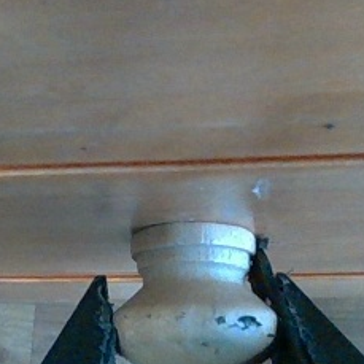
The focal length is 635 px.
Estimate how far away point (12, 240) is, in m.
0.09
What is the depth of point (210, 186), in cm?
7.3
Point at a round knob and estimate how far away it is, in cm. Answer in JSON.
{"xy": [194, 320], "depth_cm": 8.4}
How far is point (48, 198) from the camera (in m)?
0.08
